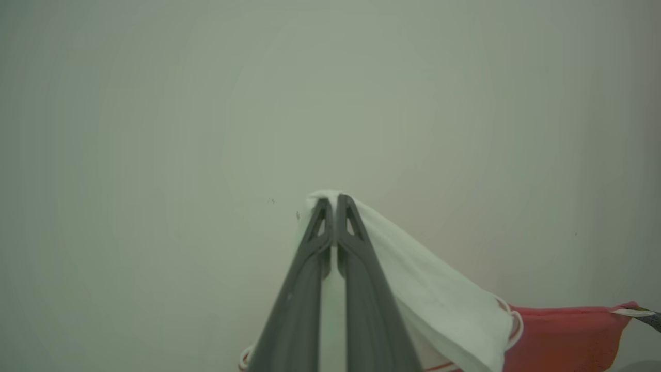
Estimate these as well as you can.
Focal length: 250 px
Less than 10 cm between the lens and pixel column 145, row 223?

Nope.

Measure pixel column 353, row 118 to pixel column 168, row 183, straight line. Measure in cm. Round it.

22 cm.

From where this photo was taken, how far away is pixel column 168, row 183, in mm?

233 mm.

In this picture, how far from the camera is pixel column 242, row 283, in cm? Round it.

25 cm.

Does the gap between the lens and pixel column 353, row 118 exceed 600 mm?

Nope.

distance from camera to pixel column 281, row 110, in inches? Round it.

11 in.

